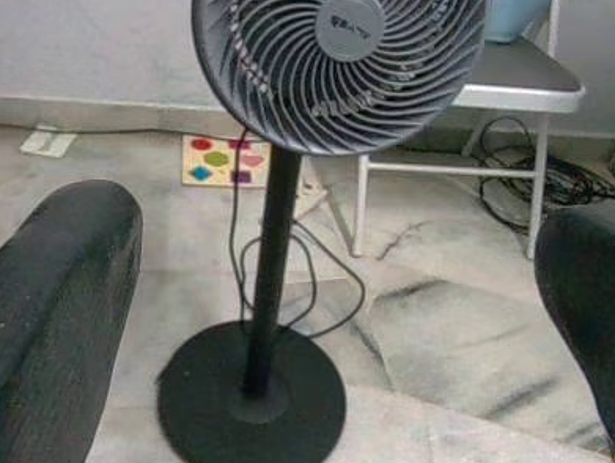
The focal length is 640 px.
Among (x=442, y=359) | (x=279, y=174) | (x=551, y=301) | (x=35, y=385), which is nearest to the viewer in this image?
(x=35, y=385)

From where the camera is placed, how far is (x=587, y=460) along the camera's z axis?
1028mm

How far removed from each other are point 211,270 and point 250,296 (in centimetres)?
9.6

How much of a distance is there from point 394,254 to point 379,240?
0.149 ft

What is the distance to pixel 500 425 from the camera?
1.044 meters

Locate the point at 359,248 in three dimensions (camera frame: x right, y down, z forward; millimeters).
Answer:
(101, 31, 1265)

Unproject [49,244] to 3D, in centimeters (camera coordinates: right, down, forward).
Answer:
(-3.0, 0.2, 7.5)

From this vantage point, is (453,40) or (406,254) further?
(406,254)

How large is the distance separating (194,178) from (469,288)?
0.614m

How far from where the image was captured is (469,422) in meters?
1.038

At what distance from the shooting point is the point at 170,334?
1.066 meters

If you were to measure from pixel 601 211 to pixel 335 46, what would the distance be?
0.466 metres

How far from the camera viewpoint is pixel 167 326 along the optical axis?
3.530 ft

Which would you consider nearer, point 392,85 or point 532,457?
point 392,85

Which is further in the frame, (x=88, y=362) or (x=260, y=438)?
(x=260, y=438)

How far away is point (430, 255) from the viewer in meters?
1.309

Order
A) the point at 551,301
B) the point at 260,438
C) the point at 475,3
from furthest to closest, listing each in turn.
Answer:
the point at 260,438
the point at 475,3
the point at 551,301

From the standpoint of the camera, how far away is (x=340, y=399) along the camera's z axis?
1.012 metres

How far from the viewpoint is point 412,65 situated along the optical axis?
56.7cm

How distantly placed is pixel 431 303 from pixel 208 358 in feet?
1.435

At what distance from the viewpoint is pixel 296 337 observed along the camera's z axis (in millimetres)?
1080

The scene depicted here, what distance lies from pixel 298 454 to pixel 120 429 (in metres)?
0.256

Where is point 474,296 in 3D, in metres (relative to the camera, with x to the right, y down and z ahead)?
(0.319, 0.124, 1.247)
